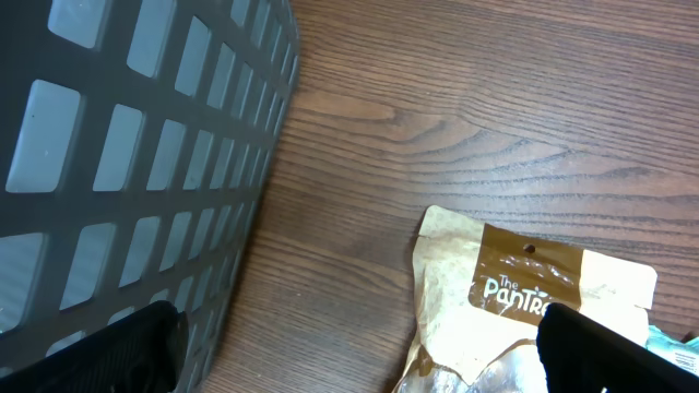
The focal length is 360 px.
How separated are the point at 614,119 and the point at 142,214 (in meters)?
0.302

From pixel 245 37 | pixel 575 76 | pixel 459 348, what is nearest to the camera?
pixel 245 37

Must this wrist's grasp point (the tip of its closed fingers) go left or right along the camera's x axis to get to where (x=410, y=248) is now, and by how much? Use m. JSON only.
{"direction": "right", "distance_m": 0.047}

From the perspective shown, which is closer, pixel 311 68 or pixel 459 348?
pixel 459 348

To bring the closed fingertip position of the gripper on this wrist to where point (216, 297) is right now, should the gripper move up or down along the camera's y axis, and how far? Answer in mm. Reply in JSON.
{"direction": "down", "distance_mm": 38}

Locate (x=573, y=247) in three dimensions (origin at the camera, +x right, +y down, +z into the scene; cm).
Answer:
(15.9, 3.5, 25.1)

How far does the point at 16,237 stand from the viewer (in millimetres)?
87

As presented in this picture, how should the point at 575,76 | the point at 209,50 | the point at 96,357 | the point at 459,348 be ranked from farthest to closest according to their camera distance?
the point at 575,76, the point at 459,348, the point at 209,50, the point at 96,357

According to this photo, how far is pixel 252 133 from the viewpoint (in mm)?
222

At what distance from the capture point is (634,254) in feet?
0.830

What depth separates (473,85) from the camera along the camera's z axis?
269 mm

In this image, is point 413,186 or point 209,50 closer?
point 209,50

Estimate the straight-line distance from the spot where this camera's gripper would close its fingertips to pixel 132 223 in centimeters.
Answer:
8.9

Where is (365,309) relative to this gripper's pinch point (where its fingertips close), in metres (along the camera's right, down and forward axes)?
(0.013, 0.055, 0.187)

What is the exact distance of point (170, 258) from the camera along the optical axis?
0.547 feet

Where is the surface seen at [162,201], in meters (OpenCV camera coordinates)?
(-0.077, 0.002, 0.144)

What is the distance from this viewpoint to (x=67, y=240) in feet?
0.333

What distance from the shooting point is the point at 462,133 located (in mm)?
270

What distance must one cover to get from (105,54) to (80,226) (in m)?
0.051

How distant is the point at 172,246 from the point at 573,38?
298 mm

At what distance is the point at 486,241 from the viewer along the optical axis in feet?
0.836

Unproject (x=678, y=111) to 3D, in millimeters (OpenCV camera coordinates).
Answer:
(232, -61, 248)

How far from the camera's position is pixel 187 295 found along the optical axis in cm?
19.9

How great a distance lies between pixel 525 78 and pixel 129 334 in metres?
0.285

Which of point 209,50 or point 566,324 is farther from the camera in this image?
point 209,50

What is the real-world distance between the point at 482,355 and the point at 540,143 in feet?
0.515

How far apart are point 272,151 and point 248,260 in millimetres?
94
